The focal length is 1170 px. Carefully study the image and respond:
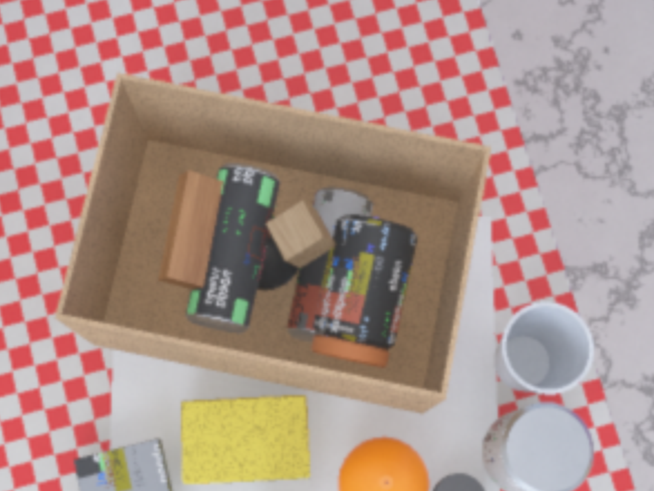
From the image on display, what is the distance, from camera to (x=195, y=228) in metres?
0.942

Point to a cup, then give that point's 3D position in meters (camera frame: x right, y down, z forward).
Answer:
[543,349], at (0.193, 0.093, 1.054)

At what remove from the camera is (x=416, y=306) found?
41.75 inches

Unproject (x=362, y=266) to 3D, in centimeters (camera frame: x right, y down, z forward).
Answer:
(2.9, 1.7, 94.5)

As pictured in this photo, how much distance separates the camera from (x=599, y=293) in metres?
1.691

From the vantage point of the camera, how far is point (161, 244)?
106.7 cm

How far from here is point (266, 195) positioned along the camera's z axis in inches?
37.93

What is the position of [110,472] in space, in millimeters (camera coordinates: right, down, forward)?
(-185, 194, 1001)

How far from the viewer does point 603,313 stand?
1.685 metres

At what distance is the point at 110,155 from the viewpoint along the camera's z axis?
941mm

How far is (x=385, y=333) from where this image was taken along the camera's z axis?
0.949 m
